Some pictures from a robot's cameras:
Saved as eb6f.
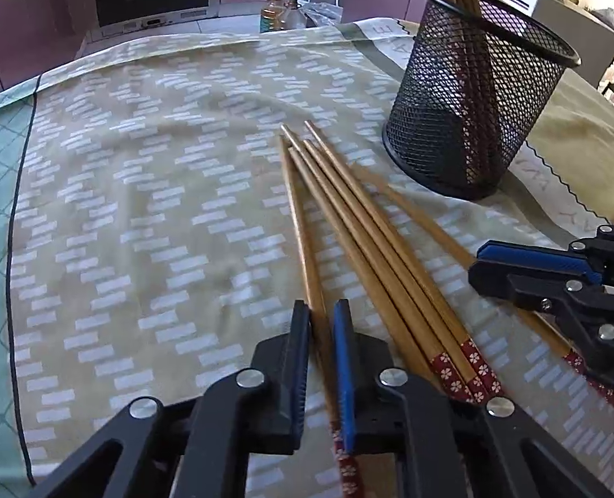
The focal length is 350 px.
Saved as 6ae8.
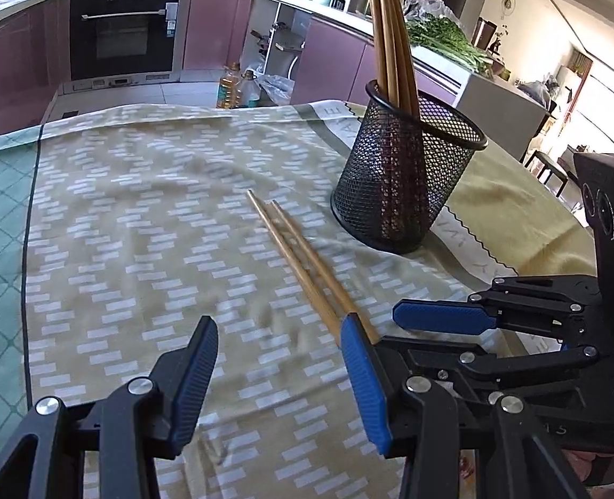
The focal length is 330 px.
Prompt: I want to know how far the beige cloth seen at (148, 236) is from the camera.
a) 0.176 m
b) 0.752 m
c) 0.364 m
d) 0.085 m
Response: a

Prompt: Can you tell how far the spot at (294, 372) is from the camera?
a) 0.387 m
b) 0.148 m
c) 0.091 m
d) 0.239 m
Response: b

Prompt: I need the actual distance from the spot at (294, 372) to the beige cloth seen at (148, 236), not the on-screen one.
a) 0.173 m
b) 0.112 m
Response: b

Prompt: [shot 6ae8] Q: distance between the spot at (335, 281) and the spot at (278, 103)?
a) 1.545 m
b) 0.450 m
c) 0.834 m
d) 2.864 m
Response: a

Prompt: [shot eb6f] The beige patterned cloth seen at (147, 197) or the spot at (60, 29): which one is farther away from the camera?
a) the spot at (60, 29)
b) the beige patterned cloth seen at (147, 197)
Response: a

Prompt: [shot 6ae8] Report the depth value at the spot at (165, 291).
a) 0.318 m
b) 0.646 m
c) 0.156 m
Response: c

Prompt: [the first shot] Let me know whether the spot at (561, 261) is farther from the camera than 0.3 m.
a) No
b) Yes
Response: a

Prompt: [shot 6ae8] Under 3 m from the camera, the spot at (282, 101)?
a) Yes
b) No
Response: a

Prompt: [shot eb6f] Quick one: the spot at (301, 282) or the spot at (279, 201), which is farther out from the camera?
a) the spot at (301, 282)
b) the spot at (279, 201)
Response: b

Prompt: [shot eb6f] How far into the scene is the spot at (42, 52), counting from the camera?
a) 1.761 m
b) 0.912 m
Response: b

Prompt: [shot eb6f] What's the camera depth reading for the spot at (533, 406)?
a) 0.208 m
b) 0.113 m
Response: b

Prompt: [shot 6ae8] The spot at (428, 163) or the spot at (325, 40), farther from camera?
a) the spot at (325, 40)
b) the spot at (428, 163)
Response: a

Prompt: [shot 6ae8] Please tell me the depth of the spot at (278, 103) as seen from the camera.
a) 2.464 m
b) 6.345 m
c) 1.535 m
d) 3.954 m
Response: c

